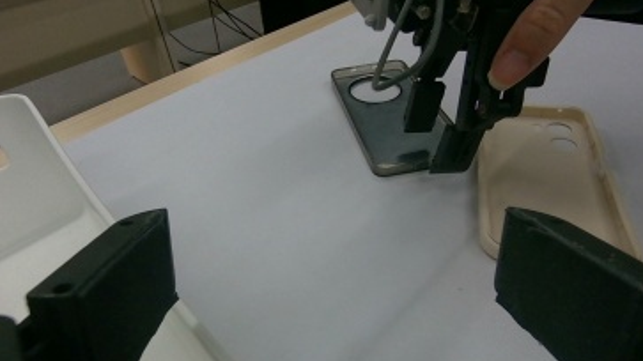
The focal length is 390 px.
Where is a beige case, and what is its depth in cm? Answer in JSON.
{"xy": [542, 174], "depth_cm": 28.0}
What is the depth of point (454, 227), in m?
0.252
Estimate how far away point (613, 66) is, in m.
0.383
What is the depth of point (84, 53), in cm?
147.6
